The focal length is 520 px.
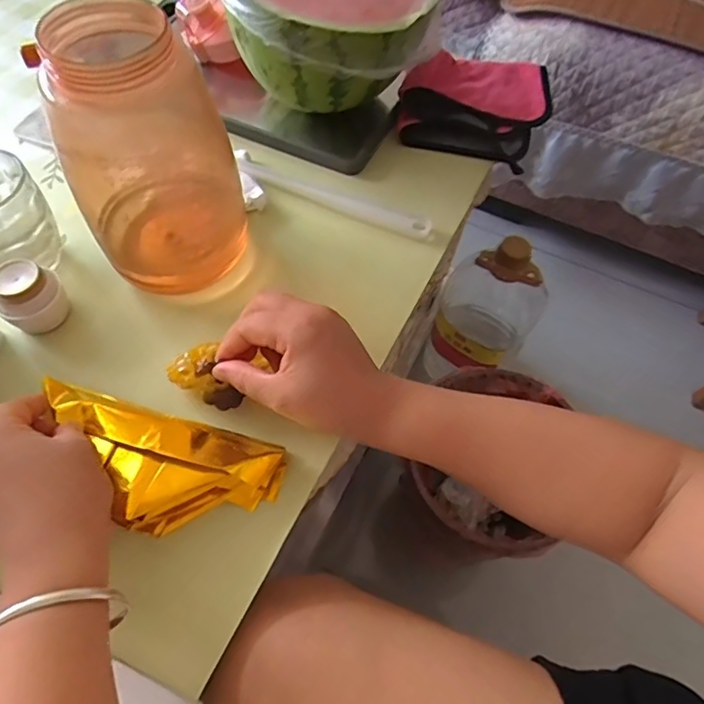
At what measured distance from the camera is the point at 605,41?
79.8 cm

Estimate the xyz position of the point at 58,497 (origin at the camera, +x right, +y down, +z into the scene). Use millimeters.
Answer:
(-155, 77, 277)

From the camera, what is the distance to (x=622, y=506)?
0.327 metres

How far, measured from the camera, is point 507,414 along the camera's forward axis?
1.172ft

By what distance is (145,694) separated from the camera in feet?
1.013

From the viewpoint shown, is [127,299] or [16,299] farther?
[127,299]

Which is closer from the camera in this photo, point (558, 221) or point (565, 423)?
point (565, 423)

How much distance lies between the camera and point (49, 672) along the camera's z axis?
0.225m

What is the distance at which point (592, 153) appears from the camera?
3.014ft

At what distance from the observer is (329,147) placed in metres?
0.574

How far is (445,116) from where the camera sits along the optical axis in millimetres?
561

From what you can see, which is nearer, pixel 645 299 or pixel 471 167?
pixel 471 167

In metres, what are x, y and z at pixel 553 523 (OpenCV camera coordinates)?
(0.137, 0.117, 0.356)

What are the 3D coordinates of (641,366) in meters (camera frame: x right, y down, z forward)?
(0.624, 0.031, 1.128)

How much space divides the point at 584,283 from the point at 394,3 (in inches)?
32.64

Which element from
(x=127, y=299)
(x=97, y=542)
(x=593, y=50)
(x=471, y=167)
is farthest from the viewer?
(x=593, y=50)

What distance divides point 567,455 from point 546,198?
851 millimetres

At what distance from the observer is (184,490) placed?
1.127 ft

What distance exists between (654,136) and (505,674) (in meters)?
0.837

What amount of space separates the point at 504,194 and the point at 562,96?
0.294 metres

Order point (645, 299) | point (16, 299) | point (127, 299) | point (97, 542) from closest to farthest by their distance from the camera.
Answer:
point (97, 542) → point (16, 299) → point (127, 299) → point (645, 299)

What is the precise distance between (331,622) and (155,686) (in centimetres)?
11.0

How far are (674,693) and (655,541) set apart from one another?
17.3cm
